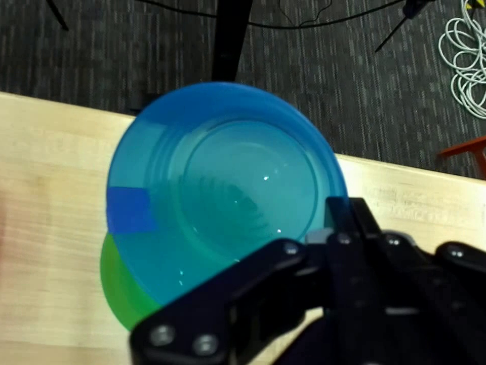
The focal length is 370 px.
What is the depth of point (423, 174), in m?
0.37
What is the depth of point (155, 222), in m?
0.19
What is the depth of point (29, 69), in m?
1.20
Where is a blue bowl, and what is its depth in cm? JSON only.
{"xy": [226, 174], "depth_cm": 19.6}
